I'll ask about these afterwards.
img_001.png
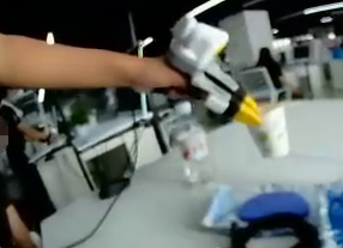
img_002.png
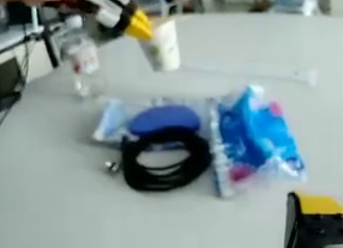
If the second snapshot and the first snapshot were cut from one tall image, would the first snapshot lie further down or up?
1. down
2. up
2
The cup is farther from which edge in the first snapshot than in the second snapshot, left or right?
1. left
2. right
1
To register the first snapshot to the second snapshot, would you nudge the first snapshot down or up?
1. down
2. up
2
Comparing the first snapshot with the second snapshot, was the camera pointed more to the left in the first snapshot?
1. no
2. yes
2
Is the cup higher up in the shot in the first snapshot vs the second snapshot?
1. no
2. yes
1
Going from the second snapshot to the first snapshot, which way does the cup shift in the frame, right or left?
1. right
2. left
1
